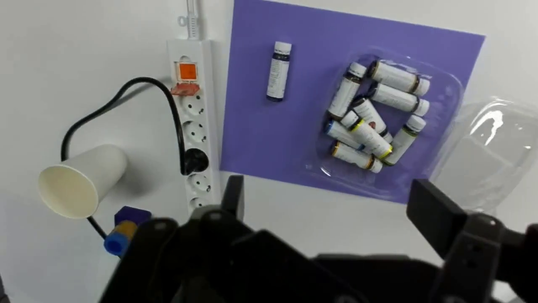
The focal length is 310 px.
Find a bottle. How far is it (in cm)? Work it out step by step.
Position in the image: (406, 136)
Endpoints: (384, 163), (420, 118)
Size in pixels = sqrt((420 - 384)^2 + (163 - 118)^2) = 58 px
True size ≈ 7.9 cm
Depth = focal length * true size / size in pixels = 310 * 7.9 / 58 = 42.2 cm
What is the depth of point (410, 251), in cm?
53.7
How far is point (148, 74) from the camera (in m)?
0.460
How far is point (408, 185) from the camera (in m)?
0.480
